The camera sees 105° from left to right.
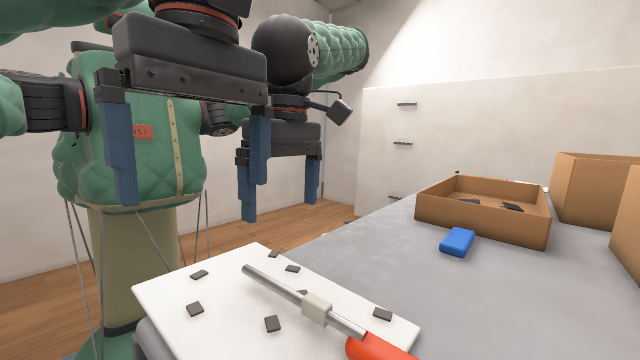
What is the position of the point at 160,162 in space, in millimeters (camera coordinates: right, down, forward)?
(-477, -52, 745)

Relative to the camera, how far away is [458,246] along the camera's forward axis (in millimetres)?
559

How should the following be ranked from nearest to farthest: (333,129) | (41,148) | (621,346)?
(621,346), (41,148), (333,129)

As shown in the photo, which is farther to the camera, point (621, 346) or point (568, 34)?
point (568, 34)

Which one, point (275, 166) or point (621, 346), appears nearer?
point (621, 346)

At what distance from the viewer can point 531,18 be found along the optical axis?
2194 millimetres

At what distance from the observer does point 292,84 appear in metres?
0.323

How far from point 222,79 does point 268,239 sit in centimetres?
229.7

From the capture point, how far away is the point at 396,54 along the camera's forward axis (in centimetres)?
297.2

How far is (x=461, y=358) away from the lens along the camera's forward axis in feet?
0.999

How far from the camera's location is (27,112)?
55.6 centimetres

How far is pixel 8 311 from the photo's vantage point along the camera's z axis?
4.411 ft

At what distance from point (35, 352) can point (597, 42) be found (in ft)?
13.213

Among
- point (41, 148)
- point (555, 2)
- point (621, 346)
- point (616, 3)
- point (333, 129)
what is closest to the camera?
point (621, 346)

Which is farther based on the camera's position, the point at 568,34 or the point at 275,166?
the point at 275,166

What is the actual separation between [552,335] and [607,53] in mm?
2772

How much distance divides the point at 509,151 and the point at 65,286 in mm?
3369

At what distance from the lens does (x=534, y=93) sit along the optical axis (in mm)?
1957

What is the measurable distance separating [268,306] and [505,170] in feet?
8.002

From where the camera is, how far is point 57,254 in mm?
1743

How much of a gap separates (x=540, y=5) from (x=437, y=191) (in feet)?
7.962

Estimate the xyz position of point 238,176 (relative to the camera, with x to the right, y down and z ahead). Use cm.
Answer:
(-10.2, -0.4, 31.3)

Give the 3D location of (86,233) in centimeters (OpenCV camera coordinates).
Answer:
(-173.1, 39.7, 184.6)
